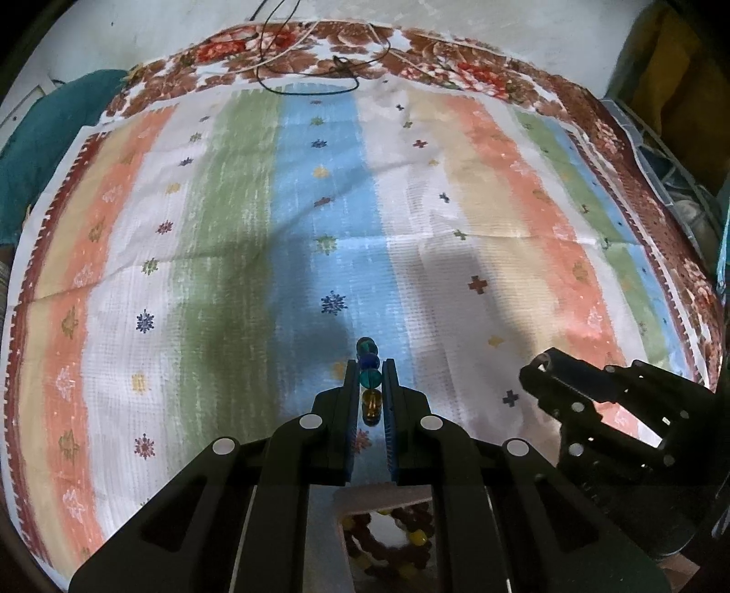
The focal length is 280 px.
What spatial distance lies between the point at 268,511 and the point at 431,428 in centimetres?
5.1

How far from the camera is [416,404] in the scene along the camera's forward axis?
91 mm

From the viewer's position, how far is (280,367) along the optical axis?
0.691ft

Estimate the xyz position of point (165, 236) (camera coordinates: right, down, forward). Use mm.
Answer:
(-222, -71, 240)

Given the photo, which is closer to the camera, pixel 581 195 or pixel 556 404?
pixel 556 404

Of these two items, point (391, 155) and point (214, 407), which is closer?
point (214, 407)

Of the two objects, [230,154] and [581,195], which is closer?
[230,154]

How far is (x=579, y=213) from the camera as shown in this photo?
371 millimetres

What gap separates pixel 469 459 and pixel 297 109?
47.5 centimetres

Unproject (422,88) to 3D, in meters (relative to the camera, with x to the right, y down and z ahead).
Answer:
(0.109, -0.439, 0.452)

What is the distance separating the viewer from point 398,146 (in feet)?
1.126

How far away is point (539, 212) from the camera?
33.7cm

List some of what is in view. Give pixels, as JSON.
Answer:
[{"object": "thin black cord", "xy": [310, 94]}]

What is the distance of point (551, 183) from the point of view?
38.9 centimetres

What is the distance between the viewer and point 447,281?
10.34 inches

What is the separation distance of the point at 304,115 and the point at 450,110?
0.273m

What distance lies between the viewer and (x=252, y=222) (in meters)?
0.263

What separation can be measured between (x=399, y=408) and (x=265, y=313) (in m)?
0.173
